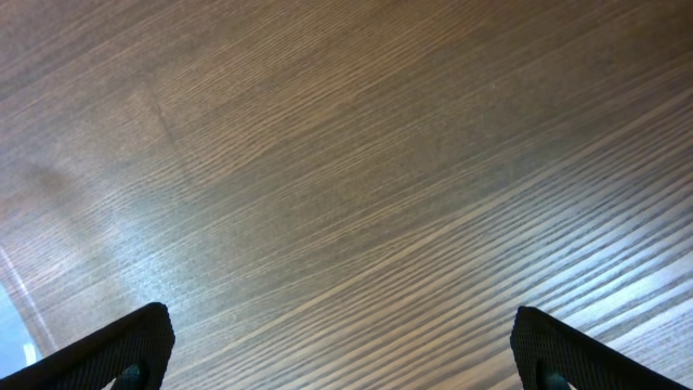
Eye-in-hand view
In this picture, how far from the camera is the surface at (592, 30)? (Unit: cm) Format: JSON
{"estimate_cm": 26.5}
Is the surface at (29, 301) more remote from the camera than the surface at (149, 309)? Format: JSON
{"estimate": true}
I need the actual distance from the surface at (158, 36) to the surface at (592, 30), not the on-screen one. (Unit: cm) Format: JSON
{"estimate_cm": 34.0}
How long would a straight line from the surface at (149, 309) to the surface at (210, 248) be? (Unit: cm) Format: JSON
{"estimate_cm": 20.7}
